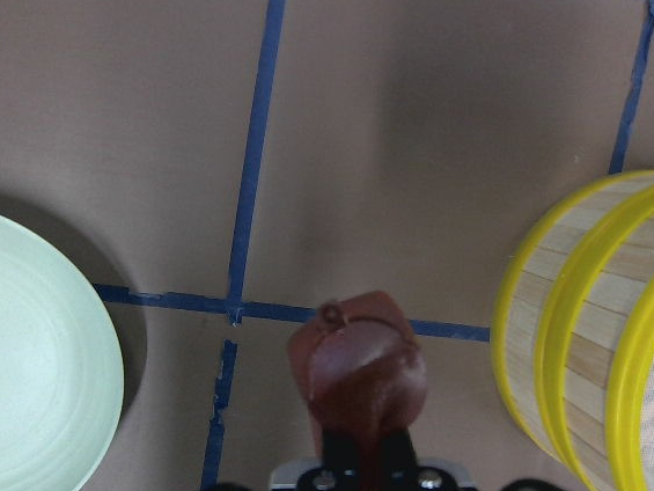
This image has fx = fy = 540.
is the spot at [388, 64] further away than 740 mm from cam
True or false? Answer: false
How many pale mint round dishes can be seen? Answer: There is one pale mint round dish.
Who's closer to the camera, the reddish-brown bun at pixel [365, 378] or the spot at [396, 284]? Answer: the reddish-brown bun at pixel [365, 378]
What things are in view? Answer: Pale mint dish, reddish-brown object, yellow-rimmed round container, blue tape, gripper
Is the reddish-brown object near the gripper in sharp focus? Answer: No, it is blurry.
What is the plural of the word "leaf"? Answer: The plural of "leaf" is "leaves".
